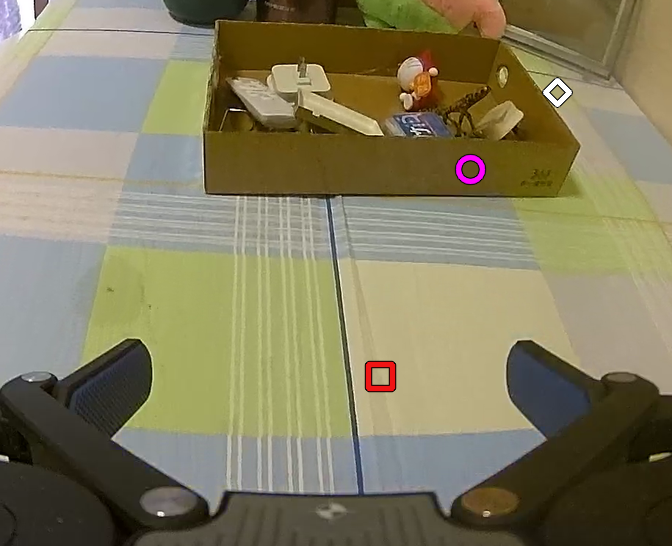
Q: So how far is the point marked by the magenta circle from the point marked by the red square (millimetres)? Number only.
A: 208
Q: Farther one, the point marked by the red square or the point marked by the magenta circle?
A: point marked by the magenta circle
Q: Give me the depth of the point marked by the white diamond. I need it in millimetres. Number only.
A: 656
